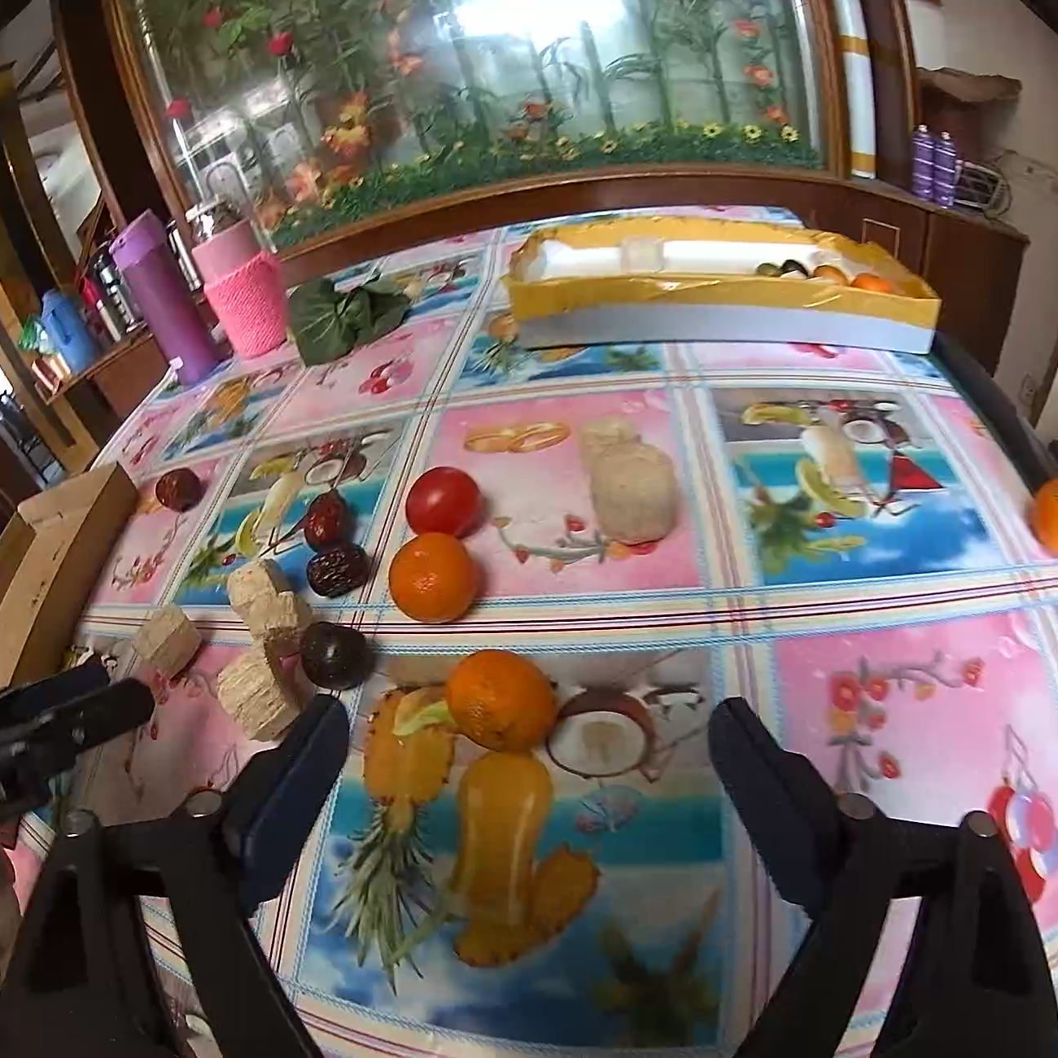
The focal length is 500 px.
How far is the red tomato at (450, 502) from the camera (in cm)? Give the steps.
Real size ≈ 3.2 cm
Opposite edges: (406, 498), (484, 506)
Apparent size = √((484 − 406)² + (506 − 498)²) = 78 px
Distance = focal length × real size ÷ apparent size = 500 × 3.2 ÷ 78 = 20.5 cm
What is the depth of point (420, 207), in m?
1.00
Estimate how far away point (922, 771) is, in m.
0.11
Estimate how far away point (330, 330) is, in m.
0.37
